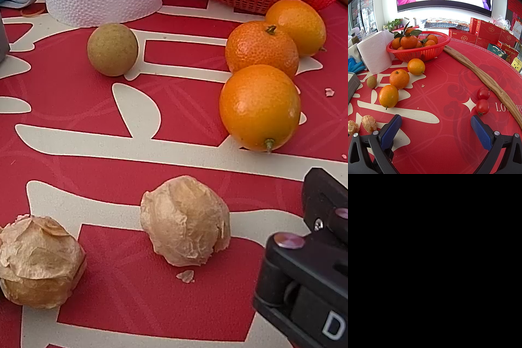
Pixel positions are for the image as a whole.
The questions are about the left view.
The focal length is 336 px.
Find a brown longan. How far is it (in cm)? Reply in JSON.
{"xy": [113, 50], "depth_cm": 15.3}
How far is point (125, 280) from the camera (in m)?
0.11
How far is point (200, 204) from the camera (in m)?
0.10
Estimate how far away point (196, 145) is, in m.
0.14
